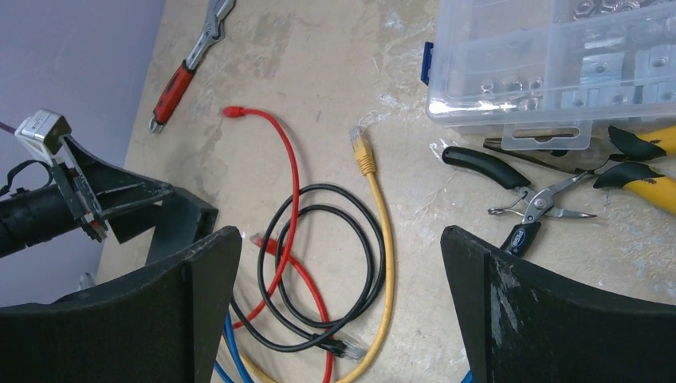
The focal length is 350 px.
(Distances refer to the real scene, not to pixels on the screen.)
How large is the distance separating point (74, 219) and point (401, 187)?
1.143 ft

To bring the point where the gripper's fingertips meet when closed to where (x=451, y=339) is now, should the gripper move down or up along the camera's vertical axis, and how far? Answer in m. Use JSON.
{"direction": "down", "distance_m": 0.070}

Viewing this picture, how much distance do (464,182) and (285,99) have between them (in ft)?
0.724

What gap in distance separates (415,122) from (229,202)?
0.247 meters

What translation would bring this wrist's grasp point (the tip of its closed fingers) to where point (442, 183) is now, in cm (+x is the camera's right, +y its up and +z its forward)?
(7.3, 3.6, 10.3)

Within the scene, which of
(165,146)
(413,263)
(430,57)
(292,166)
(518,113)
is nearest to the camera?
(518,113)

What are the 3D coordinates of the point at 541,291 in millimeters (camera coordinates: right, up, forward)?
(45, -22, 78)

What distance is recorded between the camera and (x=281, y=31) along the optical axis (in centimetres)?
39.7

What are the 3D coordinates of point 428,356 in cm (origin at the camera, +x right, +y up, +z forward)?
(5.8, -11.1, 24.0)

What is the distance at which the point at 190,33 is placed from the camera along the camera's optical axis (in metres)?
0.547

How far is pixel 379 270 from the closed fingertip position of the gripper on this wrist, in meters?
0.133

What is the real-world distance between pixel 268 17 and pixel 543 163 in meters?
0.359

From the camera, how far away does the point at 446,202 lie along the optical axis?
9.74 inches

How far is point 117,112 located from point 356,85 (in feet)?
1.857

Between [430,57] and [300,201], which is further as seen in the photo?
[300,201]

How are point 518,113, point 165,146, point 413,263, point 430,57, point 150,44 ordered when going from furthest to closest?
point 150,44
point 165,146
point 413,263
point 430,57
point 518,113

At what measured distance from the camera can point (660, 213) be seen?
175 mm

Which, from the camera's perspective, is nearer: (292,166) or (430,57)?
(430,57)

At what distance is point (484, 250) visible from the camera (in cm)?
10.9

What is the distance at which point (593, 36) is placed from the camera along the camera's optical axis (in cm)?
17.4

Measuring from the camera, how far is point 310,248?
0.322 m

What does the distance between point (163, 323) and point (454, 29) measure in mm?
222

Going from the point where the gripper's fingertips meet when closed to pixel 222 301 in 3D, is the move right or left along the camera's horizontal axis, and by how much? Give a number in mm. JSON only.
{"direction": "left", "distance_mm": 42}

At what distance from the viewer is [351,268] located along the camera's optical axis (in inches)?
11.43

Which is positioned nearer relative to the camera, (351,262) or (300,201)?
(351,262)

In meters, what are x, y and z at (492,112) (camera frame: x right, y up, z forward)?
(0.084, 0.047, 0.195)

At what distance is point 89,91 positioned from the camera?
61.8 cm
